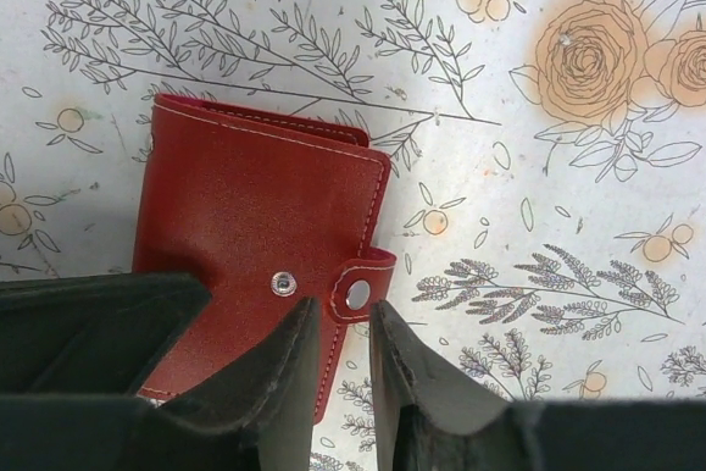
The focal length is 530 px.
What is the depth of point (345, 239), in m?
0.18
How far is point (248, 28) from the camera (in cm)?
17.4
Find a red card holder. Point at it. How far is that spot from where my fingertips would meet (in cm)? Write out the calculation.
Where the fingertips would meet: pixel (343, 312), depth ≈ 14.9 cm
Red card holder: pixel (263, 181), depth ≈ 17.0 cm
Forward = object depth − fingertip depth = 17.0 − 14.9 = 2.1 cm
Right of the fingertips ≈ -2.6 cm
Down from the fingertips ≈ -4.0 cm
Distance = √(forward² + right² + down²) = √(2.1² + (-2.6)² + (-4.0)²) = 5.2 cm
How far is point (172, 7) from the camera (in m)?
0.17
